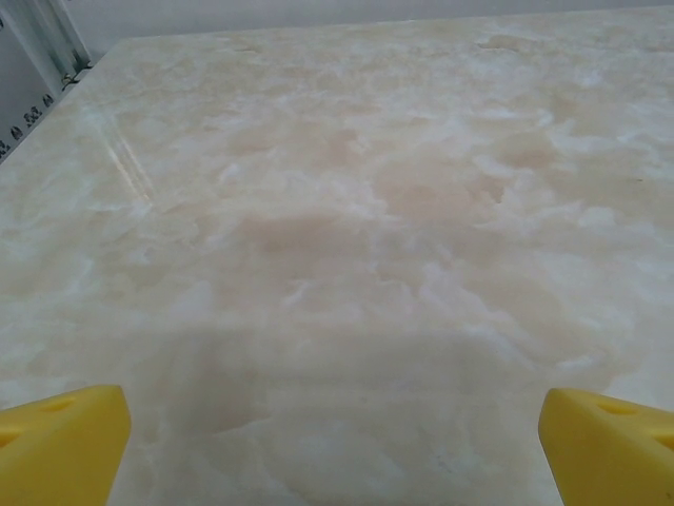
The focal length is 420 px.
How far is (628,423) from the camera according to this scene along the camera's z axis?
0.240ft

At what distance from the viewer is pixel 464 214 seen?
8.48 inches

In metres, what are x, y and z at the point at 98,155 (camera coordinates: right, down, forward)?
(-0.160, -0.070, 0.285)

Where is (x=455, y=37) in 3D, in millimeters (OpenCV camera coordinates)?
(106, -186, 348)

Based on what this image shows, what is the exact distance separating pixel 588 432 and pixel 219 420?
4.92 inches

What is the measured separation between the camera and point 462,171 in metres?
0.24

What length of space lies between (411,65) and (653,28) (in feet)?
0.64

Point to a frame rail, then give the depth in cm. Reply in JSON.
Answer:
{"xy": [43, 53], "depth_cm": 40.8}

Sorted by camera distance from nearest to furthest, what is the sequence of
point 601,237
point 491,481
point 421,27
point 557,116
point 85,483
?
point 85,483, point 491,481, point 601,237, point 557,116, point 421,27

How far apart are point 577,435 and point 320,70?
318 mm

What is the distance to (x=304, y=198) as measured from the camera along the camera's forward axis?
0.23 m

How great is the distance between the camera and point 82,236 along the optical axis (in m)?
0.23

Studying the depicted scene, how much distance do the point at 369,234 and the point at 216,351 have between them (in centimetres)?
9.3

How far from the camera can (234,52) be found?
0.37m

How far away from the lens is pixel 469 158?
0.803 ft

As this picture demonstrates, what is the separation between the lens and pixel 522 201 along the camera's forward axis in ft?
0.71

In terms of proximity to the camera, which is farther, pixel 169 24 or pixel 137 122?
pixel 169 24

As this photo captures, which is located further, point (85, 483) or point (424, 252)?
point (424, 252)
